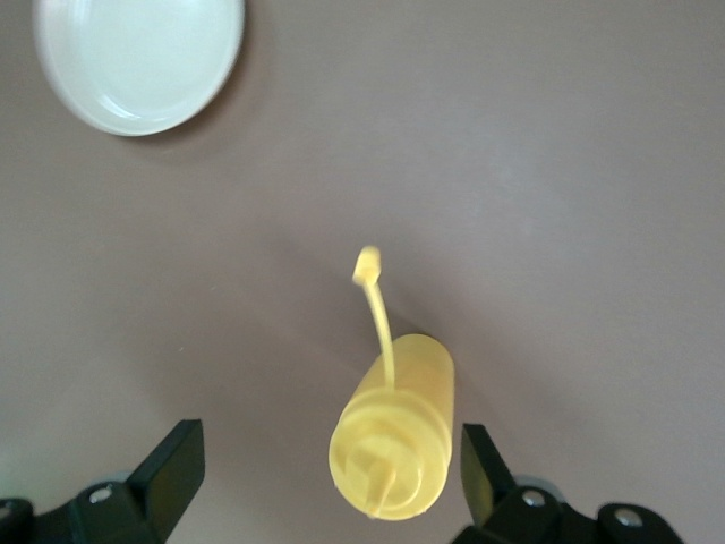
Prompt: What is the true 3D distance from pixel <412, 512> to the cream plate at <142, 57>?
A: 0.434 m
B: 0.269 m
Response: A: 0.434 m

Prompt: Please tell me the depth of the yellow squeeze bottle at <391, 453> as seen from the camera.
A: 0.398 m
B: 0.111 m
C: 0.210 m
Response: C: 0.210 m

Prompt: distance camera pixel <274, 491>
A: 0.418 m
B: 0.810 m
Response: A: 0.418 m

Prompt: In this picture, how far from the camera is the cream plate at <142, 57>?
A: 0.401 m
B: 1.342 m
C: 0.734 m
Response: A: 0.401 m

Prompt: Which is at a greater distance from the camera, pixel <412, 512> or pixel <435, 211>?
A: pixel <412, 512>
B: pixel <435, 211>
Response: B: pixel <435, 211>

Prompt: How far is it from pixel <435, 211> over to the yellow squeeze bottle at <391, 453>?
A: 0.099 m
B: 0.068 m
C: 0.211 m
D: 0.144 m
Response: C: 0.211 m

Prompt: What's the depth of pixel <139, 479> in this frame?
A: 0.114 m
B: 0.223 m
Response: A: 0.114 m

